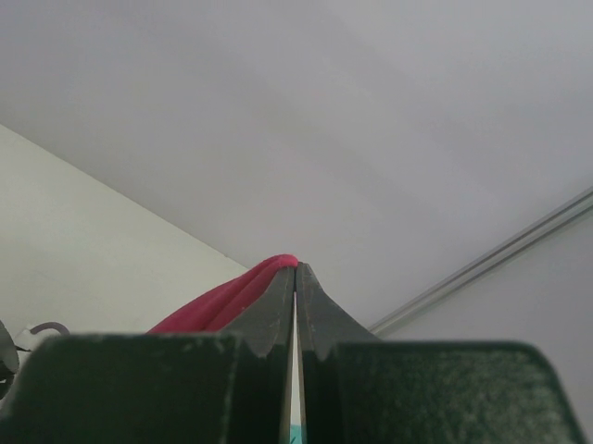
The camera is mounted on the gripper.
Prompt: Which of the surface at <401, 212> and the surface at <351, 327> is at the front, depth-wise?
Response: the surface at <351, 327>

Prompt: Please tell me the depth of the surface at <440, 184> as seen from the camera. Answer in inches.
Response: 27.5 in

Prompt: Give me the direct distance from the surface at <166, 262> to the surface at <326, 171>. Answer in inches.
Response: 15.3 in

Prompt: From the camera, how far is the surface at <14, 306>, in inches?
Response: 21.9 in

